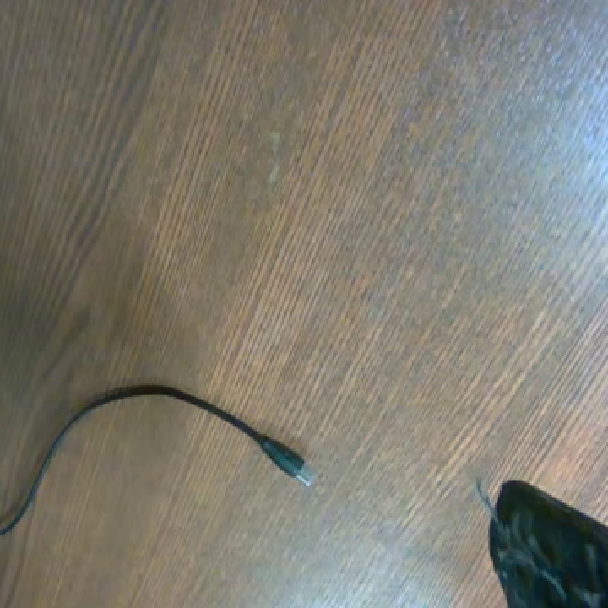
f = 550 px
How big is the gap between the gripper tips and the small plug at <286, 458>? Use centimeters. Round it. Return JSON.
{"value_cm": 18}
